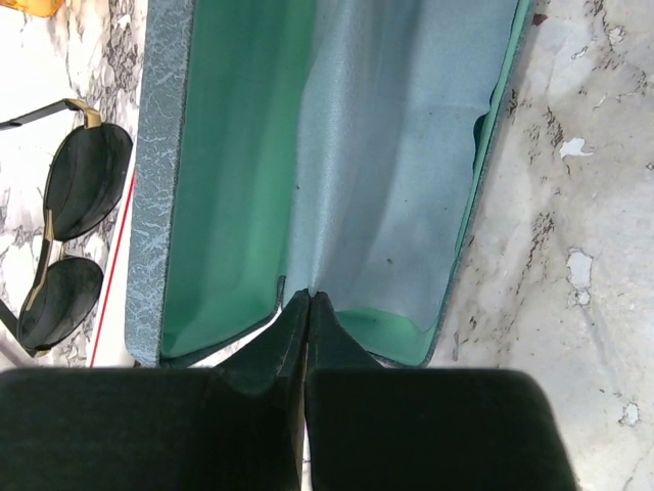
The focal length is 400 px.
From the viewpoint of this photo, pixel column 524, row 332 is 0.150 meters away.
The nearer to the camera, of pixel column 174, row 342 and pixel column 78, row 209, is pixel column 174, row 342.
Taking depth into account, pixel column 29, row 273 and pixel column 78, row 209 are 0.133 meters apart.
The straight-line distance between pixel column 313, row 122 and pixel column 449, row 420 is 0.117 meters.
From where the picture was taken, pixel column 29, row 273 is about 0.284 meters away.
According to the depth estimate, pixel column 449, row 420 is 0.031 meters from the camera.
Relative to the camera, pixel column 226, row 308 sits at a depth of 0.143 meters.
